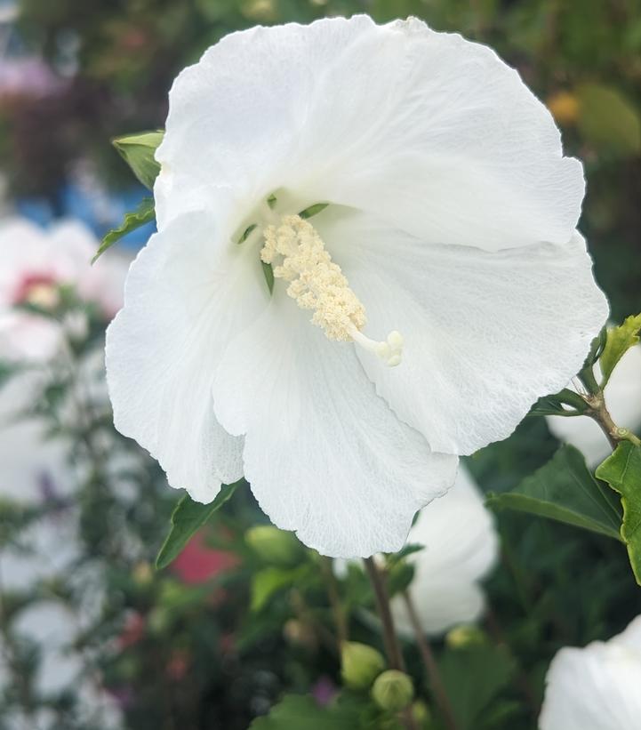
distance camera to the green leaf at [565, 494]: 29.9 centimeters
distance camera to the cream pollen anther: 29.6 centimeters
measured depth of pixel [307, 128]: 27.5 centimeters
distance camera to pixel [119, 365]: 26.9 centimeters
